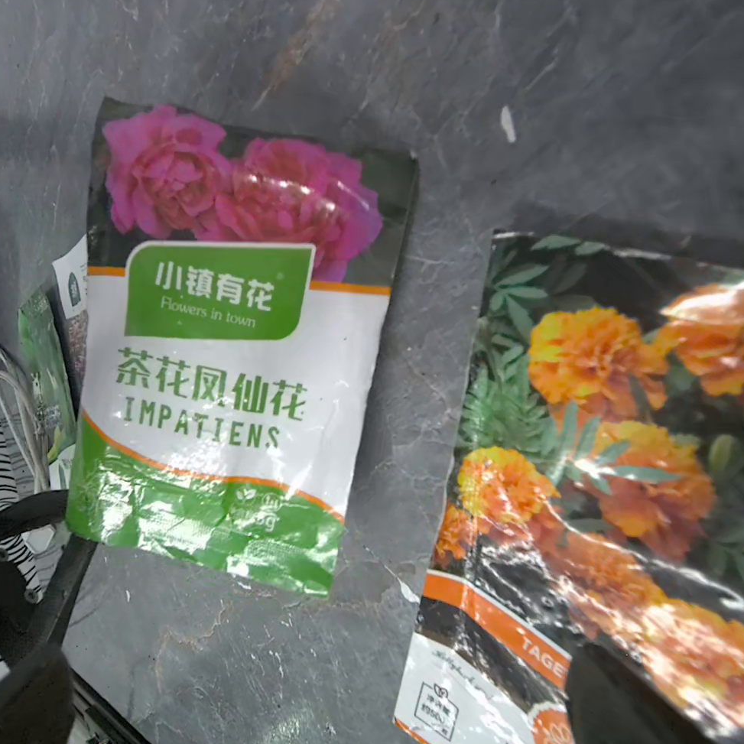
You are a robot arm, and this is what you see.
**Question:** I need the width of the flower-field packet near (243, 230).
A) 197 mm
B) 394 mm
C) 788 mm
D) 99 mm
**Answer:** D)

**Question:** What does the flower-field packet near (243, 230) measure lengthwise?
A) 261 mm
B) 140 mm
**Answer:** B)

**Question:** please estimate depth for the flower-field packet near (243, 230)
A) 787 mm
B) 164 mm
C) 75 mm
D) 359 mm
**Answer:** B)

